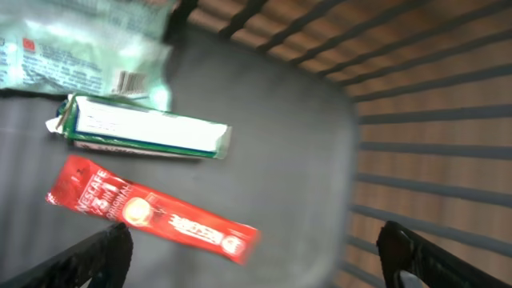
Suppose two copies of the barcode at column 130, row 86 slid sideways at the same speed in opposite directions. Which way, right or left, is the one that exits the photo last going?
right
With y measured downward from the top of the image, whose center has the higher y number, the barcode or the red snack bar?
the red snack bar
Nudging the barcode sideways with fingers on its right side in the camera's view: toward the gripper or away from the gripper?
away from the gripper
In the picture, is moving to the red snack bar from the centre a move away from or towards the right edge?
away from
